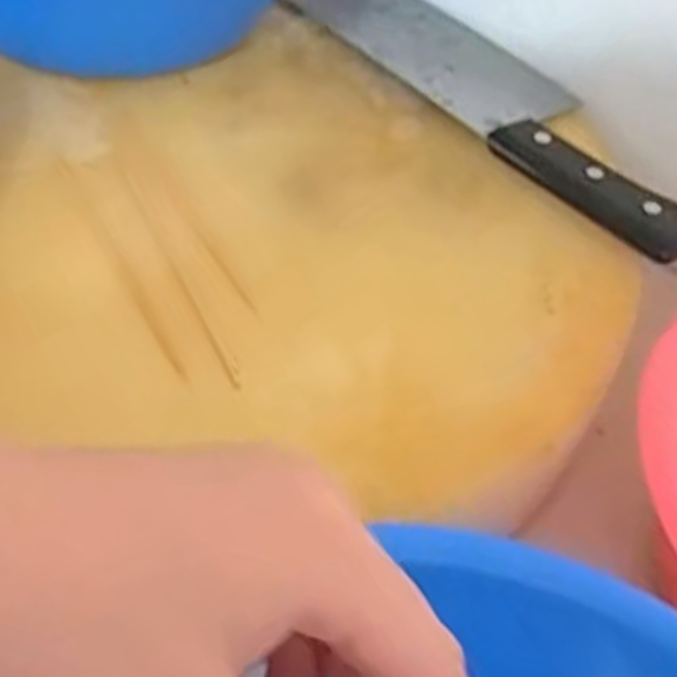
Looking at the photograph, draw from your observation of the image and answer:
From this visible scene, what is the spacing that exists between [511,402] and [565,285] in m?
0.068

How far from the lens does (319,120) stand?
1.606 ft

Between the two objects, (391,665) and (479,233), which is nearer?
(391,665)

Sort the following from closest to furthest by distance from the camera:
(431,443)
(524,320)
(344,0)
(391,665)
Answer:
(391,665) < (431,443) < (524,320) < (344,0)

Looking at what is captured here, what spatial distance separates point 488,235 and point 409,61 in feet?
0.419

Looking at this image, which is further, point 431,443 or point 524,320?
point 524,320

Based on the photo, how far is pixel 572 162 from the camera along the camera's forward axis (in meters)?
0.461

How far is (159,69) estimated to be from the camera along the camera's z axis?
48.8 cm

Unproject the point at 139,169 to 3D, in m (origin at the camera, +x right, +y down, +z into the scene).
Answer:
(-0.086, -0.073, 0.437)

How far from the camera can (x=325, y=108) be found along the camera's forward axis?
0.497 metres

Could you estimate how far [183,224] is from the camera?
41.7 cm

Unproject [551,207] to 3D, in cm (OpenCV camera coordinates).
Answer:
(8.7, -5.5, 45.3)

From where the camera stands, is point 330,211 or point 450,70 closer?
point 330,211

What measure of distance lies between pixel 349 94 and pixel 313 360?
7.15 inches

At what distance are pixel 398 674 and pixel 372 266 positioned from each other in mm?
230

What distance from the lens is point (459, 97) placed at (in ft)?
1.634

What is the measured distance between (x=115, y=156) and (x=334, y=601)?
289mm

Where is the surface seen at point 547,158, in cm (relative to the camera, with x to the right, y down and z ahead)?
(8.8, -7.8, 46.6)

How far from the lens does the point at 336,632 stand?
0.674 ft

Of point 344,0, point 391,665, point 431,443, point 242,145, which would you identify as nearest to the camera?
point 391,665

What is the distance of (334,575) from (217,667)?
29 mm

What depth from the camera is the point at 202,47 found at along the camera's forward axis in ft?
1.625

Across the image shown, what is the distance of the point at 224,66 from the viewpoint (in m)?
0.509
